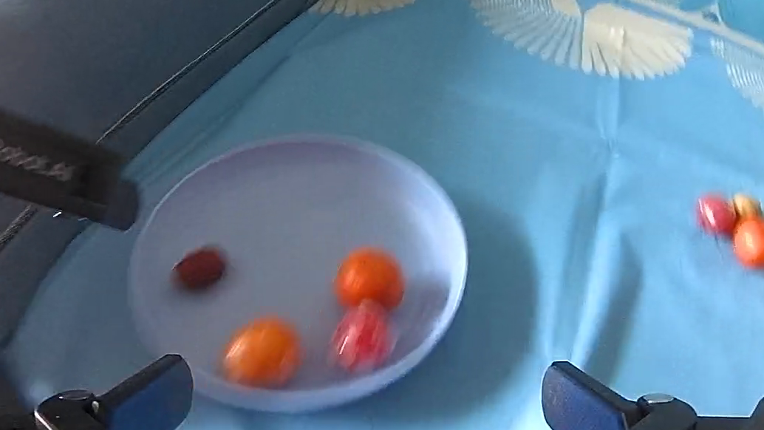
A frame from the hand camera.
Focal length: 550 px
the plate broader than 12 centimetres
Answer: Yep
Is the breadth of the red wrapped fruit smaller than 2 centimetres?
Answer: Nope
